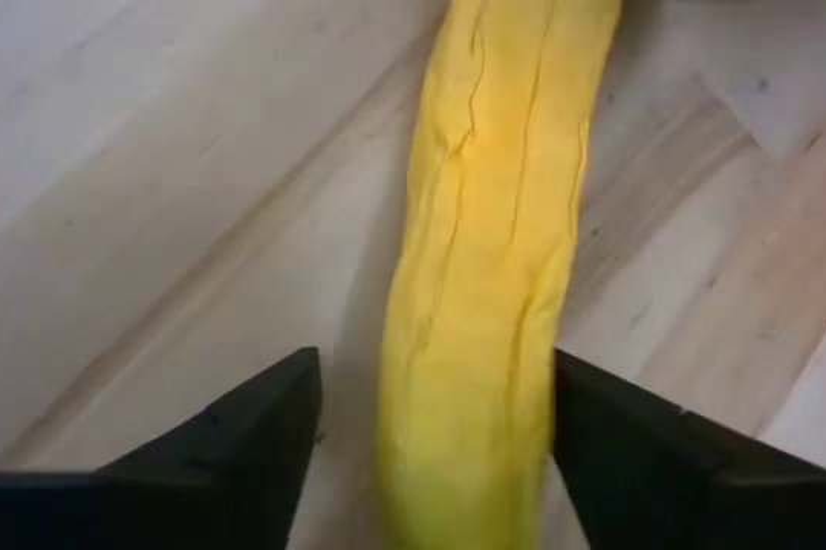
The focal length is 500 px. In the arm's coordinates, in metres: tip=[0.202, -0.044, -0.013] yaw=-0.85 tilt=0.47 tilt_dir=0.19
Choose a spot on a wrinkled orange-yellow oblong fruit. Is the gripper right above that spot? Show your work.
Wrinkled orange-yellow oblong fruit: at (520, 54)
Going straight down, the gripper lands at: (432, 365)
Error right in the image ~ 0.014 m
Error up in the image ~ 0.065 m
Image right, in the arm's axes = (cos(yaw), sin(yaw)) = (cos(-0.85), sin(-0.85)) = (0.660, -0.751)
Image up, in the arm's axes = (-sin(yaw), cos(yaw)) = (0.751, 0.660)
Move = error right * image right + error up * image up = 0.014 * (0.660, -0.751) + 0.065 * (0.751, 0.660) = (0.058, 0.032) m
Target = tip + move = (0.202, -0.044) + (0.058, 0.032) = (0.260, -0.012) m
Length of the move = sqrt(0.058**2 + 0.032**2) = 0.066 m
Lined up (within 0.02 m)? 0.066 >= 0.02, so no
